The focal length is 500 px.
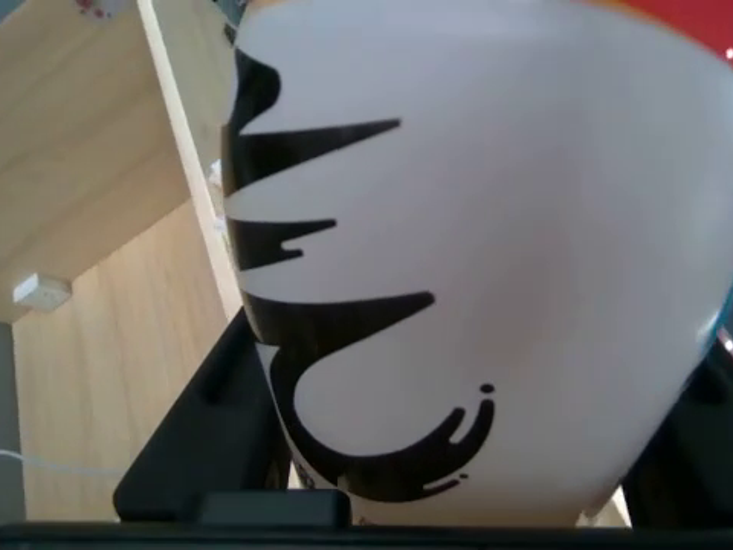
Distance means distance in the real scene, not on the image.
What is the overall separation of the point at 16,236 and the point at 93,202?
167mm

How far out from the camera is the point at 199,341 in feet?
3.688

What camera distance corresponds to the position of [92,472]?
45.53 inches

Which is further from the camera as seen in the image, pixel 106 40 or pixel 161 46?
pixel 106 40

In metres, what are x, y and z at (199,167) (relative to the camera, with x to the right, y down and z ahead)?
(-0.158, -0.103, 0.498)

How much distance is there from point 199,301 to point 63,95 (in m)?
0.470

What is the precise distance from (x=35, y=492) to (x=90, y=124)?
30.46 inches

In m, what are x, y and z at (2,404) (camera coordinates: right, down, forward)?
(-0.799, 0.285, 1.188)

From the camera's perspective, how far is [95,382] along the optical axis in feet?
4.087

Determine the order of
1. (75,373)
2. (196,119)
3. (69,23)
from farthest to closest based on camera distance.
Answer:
(75,373)
(69,23)
(196,119)

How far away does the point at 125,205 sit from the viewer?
112.8 centimetres

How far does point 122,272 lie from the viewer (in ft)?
4.324

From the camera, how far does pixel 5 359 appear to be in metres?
1.256

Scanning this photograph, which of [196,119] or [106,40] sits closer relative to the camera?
[196,119]

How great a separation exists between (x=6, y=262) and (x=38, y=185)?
227 mm

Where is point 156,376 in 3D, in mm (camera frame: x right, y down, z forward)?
(-457, 224, 1154)

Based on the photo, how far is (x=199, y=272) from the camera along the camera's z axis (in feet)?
3.908

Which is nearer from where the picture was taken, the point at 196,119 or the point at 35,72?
the point at 196,119

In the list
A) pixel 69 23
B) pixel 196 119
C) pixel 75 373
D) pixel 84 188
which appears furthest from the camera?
pixel 75 373

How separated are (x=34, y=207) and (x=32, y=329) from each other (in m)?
0.453

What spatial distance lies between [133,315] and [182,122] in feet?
2.779

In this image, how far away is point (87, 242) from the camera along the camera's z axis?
3.837 feet

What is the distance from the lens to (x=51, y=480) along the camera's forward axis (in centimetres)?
116.4
